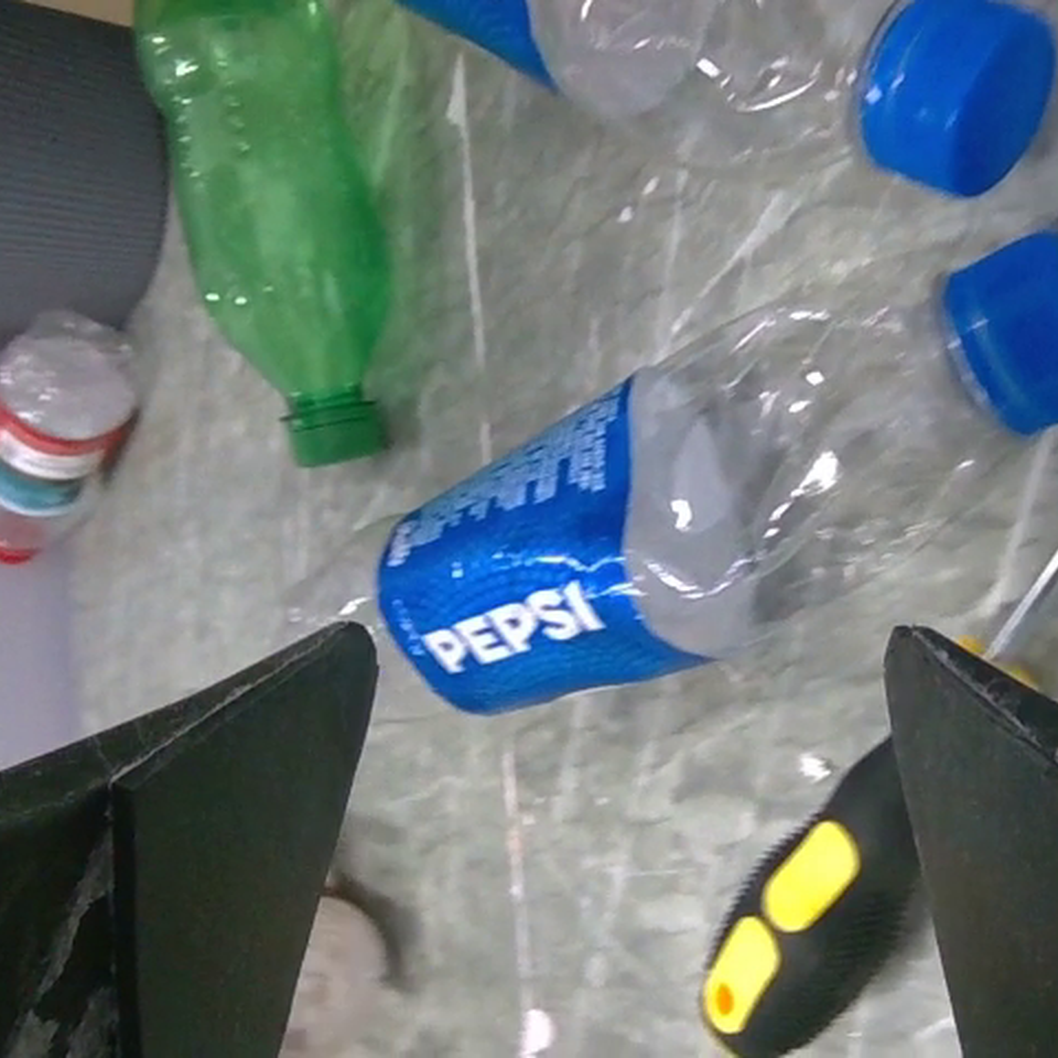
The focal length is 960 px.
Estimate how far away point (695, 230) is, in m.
0.230
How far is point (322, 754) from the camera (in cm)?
12.8
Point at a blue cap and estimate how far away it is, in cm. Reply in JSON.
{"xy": [964, 54], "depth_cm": 14.6}
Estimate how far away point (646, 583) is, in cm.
18.6
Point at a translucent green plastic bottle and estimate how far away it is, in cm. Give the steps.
Pixel: (239, 56)
Edges: (187, 244), (373, 198)
Apparent size = √((373 - 187)² + (244 - 198)²) = 192 px
Physical size ≈ 6.0 cm
Distance from the camera = focal length × physical size / apparent size = 960 × 6.0 / 192 = 30.0 cm
